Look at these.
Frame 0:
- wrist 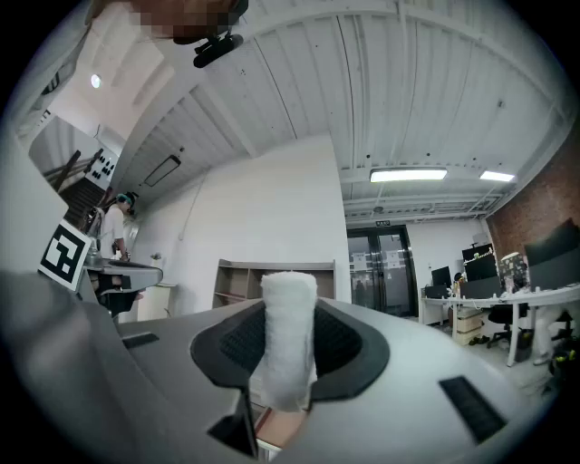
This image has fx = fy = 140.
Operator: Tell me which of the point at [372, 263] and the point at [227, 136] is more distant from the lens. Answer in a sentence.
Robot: Comparing the point at [372, 263] with the point at [227, 136], the object at greater depth is the point at [372, 263].
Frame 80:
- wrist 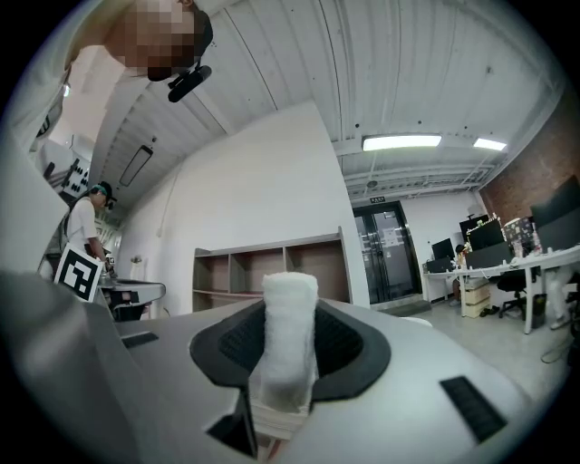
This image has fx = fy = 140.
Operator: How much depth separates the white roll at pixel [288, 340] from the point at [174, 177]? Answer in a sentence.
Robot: The point at [174, 177] sits deeper in the scene than the white roll at pixel [288, 340], by 1.42 meters.
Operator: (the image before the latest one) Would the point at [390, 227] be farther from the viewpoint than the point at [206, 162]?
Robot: yes
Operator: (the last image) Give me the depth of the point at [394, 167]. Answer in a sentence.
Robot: The range from the camera to the point at [394, 167] is 2.09 meters.
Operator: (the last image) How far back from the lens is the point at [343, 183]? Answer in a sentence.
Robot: The distance from the camera to the point at [343, 183] is 0.75 meters.
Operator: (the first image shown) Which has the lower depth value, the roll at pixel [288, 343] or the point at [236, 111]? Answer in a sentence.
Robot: Checking the roll at pixel [288, 343] against the point at [236, 111], the one with less depth is the roll at pixel [288, 343].
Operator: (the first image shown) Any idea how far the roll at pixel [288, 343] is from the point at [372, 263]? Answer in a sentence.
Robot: Measured point to point, the roll at pixel [288, 343] and the point at [372, 263] are 3.82 meters apart.
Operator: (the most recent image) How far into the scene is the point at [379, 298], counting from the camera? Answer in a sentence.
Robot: The z-distance from the camera to the point at [379, 298] is 2.71 meters.
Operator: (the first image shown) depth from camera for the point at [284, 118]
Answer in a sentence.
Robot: The point at [284, 118] appears at a camera distance of 1.34 meters.
